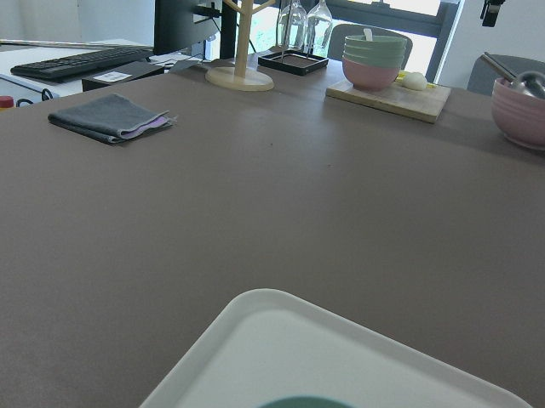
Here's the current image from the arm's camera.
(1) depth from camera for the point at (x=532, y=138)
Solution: 72.0 cm
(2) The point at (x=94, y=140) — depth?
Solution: 51.6 cm
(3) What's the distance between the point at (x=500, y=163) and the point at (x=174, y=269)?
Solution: 57.4 cm
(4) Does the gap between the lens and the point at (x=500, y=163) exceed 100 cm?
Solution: no
